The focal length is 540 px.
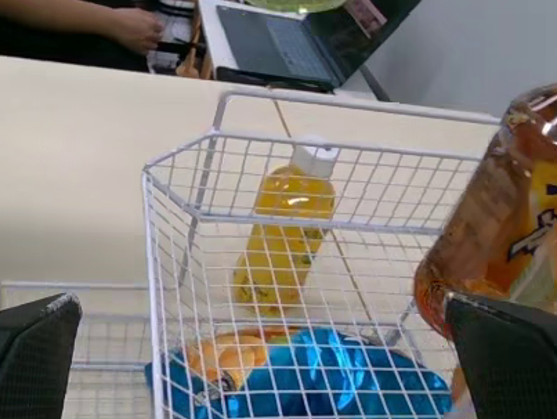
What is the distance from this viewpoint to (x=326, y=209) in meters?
0.39

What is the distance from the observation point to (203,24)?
3.777 ft

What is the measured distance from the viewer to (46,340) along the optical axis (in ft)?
0.26

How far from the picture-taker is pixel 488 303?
9.6 cm

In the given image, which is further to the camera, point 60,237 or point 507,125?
point 60,237

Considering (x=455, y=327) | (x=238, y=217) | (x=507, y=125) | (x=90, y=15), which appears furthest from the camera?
(x=90, y=15)

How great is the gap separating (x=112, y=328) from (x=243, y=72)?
715mm

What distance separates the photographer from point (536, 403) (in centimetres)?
7.7

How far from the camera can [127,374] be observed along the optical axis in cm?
35.9

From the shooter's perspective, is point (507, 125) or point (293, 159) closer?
point (507, 125)

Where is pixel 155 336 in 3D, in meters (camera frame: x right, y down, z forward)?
(-0.045, 0.047, 0.193)

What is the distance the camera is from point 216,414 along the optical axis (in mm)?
260

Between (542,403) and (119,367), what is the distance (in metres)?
0.33

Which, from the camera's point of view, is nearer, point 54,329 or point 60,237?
point 54,329

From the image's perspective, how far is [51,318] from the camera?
0.269 feet

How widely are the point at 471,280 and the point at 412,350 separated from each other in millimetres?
185

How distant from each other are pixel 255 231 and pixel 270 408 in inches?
5.46

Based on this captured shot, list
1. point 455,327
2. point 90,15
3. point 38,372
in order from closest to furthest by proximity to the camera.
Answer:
point 38,372
point 455,327
point 90,15

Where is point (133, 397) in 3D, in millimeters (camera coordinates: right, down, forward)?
(-97, 127, 348)

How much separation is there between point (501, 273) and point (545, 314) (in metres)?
0.17

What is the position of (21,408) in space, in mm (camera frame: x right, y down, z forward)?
(-35, 27, 68)

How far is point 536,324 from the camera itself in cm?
8.1

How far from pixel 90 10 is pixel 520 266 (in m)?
0.96
